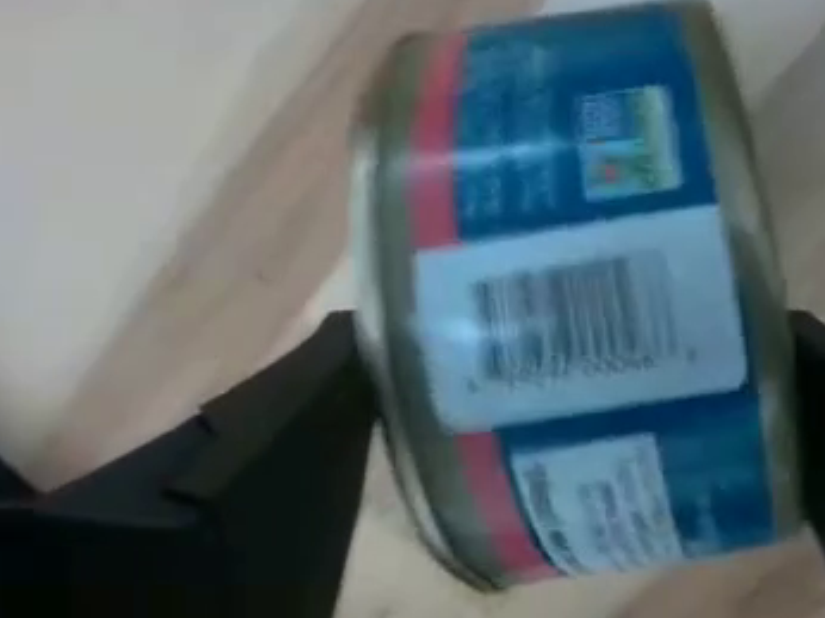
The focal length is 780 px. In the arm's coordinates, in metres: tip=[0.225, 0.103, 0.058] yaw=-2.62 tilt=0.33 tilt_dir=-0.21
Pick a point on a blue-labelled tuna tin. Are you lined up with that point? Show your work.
Blue-labelled tuna tin: at (568, 282)
Where the gripper would land: (569, 355)
Offset right in the picture ~ 0.005 m
Offset up in the picture ~ 0.017 m
Picture right, in the arm's axes = (cos(yaw), sin(yaw)) = (cos(-2.62), sin(-2.62)) = (-0.867, -0.498)
Picture up, in the arm's axes = (-sin(yaw), cos(yaw)) = (0.498, -0.867)
Move = offset right * picture right + offset up * picture up = 0.005 * (-0.867, -0.498) + 0.017 * (0.498, -0.867) = (0.004, -0.017) m
Goal = tip + move = (0.225, 0.103) + (0.004, -0.017) = (0.229, 0.086) m
Length of the move = sqrt(0.004**2 + (-0.017)**2) = 0.017 m
Lined up (within 0.02 m)? 0.017 < 0.02, so yes
